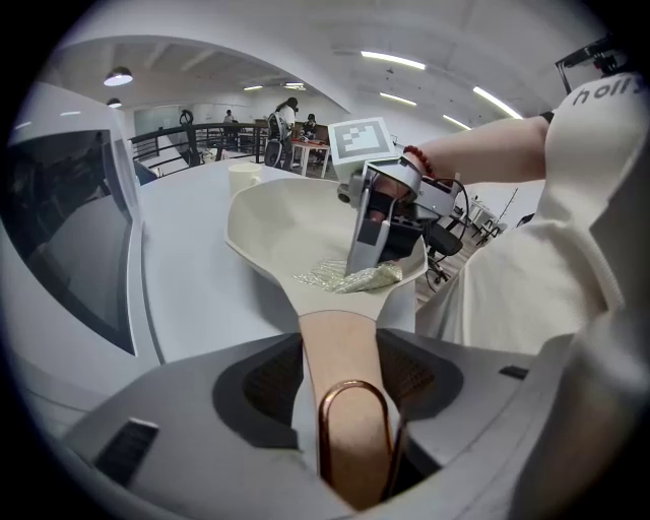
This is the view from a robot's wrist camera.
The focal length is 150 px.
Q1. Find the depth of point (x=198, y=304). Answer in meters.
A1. Approximately 0.161 m

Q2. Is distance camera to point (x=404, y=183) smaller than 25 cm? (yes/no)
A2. Yes

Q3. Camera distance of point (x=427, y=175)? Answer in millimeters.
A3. Approximately 159 mm

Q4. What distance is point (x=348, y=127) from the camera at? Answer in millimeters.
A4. Approximately 137 mm

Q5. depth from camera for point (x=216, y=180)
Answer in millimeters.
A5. Approximately 445 mm

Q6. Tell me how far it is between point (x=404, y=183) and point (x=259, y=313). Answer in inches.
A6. Approximately 8.7 in

